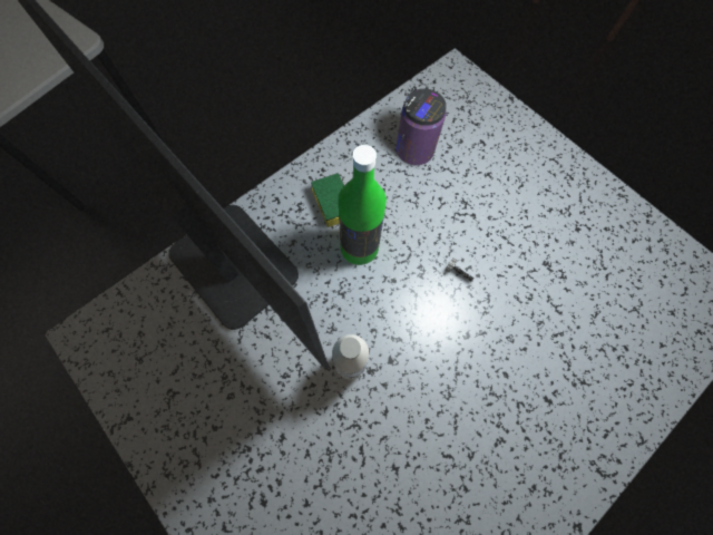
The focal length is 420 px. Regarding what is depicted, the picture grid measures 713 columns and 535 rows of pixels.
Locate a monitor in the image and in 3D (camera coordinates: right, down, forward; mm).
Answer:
(207,283), at (-279, 30, 784)

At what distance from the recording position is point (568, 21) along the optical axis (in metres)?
1.920

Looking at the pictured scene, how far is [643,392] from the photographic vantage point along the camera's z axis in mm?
734

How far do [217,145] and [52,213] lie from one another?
64.6 cm

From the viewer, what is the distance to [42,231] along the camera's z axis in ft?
4.949

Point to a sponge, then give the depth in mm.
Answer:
(328, 197), 822 mm

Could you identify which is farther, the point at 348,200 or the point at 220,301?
the point at 220,301

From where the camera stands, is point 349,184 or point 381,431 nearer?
point 349,184

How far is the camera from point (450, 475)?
0.683 metres

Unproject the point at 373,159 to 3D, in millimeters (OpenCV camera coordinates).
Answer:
(22, -140, 541)

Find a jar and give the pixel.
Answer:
(420, 126)

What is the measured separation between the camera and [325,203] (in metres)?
0.818

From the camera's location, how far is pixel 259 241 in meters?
0.816

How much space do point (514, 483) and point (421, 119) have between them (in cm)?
64.3

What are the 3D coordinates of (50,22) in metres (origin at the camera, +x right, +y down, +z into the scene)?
(-0.291, -0.233, 0.397)

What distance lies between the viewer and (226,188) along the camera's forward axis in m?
1.581

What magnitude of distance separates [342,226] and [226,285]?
25.9cm

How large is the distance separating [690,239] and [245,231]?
893 millimetres

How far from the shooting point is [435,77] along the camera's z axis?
98.3 cm

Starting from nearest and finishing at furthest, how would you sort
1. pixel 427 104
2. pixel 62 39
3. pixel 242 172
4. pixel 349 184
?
1. pixel 62 39
2. pixel 349 184
3. pixel 427 104
4. pixel 242 172

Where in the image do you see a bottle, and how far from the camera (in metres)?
[361,210], 0.623 metres
